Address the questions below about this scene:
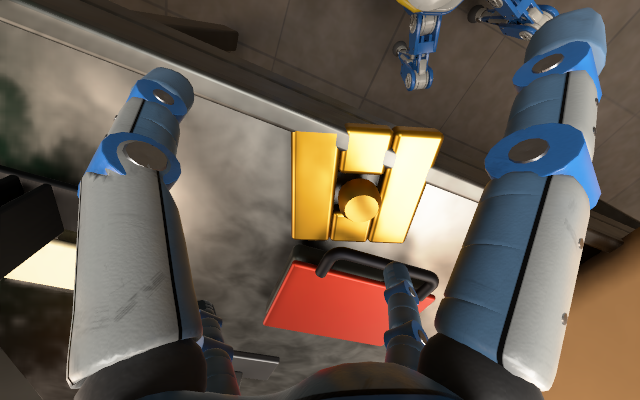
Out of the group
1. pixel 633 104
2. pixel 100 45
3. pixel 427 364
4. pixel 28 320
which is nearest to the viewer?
pixel 427 364

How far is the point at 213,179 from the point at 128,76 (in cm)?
9.4

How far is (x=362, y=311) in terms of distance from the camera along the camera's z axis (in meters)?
0.28

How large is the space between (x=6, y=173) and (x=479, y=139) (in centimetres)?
128.6

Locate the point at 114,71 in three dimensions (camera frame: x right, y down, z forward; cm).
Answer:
(-14.6, -9.1, 16.4)

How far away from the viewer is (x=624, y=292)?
228mm

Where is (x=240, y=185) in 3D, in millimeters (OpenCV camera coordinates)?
(-75, -14, 220)

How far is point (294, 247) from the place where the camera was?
256 millimetres

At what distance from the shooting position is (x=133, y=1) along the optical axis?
73.2 cm

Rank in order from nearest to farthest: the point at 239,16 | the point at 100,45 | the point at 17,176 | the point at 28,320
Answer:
the point at 100,45 < the point at 17,176 < the point at 28,320 < the point at 239,16

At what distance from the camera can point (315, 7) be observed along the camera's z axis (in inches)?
29.45

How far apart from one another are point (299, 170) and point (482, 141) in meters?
1.13

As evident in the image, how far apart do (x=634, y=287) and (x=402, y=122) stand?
0.85m

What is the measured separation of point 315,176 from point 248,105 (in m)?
0.07

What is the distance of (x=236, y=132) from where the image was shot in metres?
0.19

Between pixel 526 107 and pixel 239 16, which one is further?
pixel 239 16

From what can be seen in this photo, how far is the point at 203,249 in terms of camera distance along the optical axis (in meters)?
0.27

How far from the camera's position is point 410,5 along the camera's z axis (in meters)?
0.53

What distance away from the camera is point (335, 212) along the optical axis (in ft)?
0.72

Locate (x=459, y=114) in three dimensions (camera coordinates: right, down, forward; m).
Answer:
(0.572, -0.351, 0.949)

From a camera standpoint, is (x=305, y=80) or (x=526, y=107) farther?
(x=305, y=80)

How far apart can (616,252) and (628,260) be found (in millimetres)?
16

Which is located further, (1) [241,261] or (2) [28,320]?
(2) [28,320]
